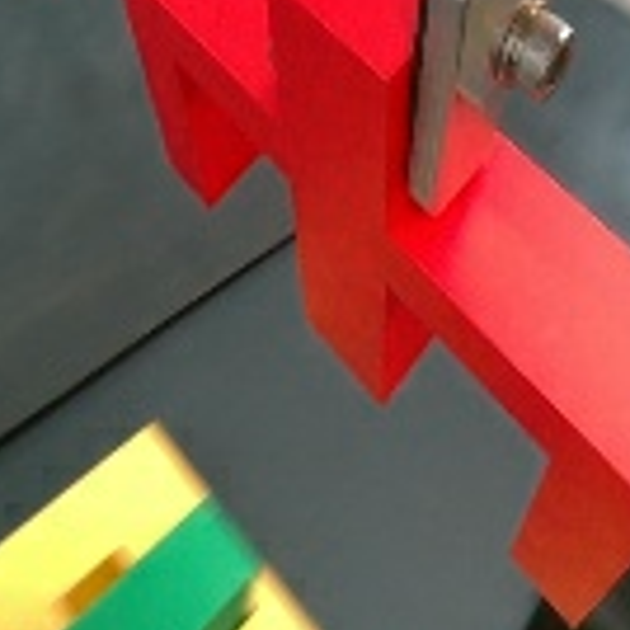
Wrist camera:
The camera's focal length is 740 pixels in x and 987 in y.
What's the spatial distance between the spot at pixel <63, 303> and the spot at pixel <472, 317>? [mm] 381 mm
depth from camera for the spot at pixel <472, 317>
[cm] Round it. 14 cm
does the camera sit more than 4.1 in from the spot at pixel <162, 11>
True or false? true
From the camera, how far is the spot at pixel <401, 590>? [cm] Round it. 45 cm
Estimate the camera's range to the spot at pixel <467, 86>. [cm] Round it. 12 cm
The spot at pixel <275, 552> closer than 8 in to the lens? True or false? false
